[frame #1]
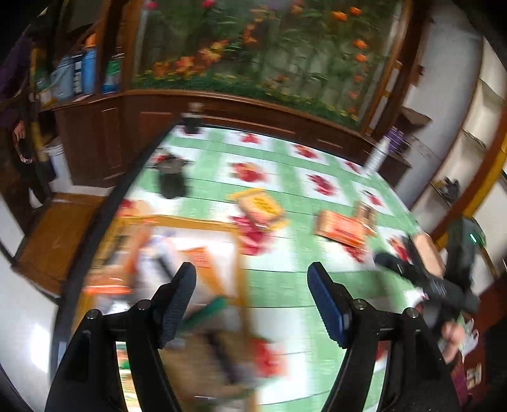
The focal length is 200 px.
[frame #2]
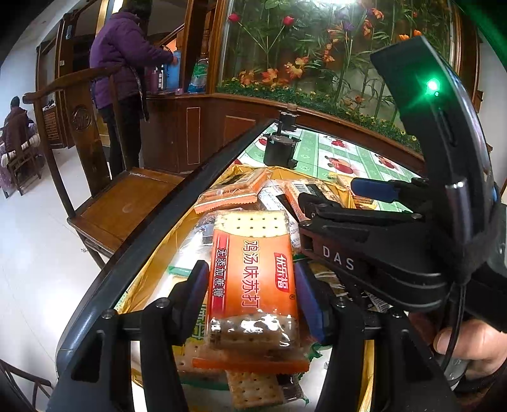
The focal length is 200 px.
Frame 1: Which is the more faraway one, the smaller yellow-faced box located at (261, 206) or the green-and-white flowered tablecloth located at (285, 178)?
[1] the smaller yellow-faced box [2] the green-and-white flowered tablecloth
[2] the green-and-white flowered tablecloth

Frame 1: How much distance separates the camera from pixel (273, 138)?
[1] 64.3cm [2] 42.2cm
[1] 64.3cm

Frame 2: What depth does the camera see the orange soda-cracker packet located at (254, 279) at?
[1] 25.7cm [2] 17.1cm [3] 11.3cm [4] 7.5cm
[3] 11.3cm

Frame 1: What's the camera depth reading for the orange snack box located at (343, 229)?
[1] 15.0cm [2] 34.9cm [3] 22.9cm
[2] 34.9cm

